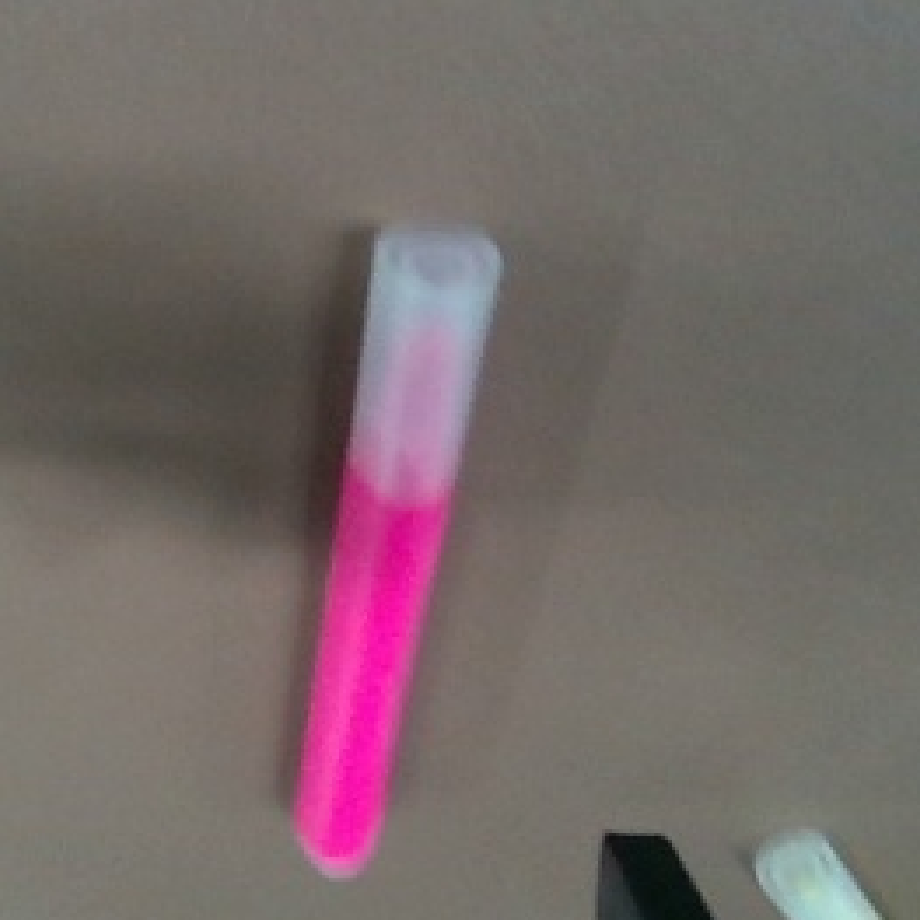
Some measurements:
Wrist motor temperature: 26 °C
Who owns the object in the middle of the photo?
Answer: The photo can't tell me who owns it.
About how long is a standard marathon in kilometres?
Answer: About 42 kilometres
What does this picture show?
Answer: A bright pink marker-like object with a pale, translucent cap lies on a plain grey-brown surface, with a black piece and the end of a whitish object at the bottom edge.
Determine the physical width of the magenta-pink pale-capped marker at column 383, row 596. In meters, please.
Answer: 0.017 m
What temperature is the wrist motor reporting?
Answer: 26 °C
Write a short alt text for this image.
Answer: A hot-pink, pale-capped marker-like object on a plain grey-brown surface.
